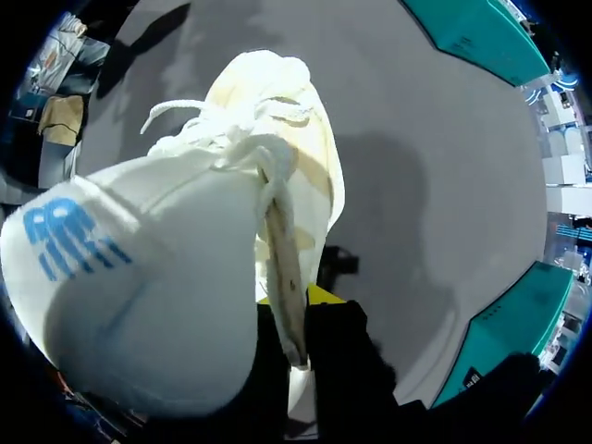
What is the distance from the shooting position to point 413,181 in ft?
0.551

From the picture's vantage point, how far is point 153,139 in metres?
0.165

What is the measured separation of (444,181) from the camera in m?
0.167

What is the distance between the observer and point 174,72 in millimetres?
159

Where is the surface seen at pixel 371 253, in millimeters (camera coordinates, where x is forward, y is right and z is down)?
(173, 67, 38)

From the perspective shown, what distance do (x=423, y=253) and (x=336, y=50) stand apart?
239 millimetres

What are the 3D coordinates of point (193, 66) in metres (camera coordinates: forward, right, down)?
(0.159, -0.128, -0.176)

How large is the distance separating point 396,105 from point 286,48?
0.440 ft

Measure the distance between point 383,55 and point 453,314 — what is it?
0.343m

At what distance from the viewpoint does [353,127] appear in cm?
16.5

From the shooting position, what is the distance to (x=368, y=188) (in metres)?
0.169

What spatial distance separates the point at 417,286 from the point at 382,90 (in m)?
0.212

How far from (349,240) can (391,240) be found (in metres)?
0.043

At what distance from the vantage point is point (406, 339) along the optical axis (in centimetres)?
18.0

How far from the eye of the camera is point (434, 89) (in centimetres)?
16.0

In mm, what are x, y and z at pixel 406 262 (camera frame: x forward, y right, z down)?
(173, 107, 50)

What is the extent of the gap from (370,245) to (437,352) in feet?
0.754

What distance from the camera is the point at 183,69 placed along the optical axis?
15.9cm
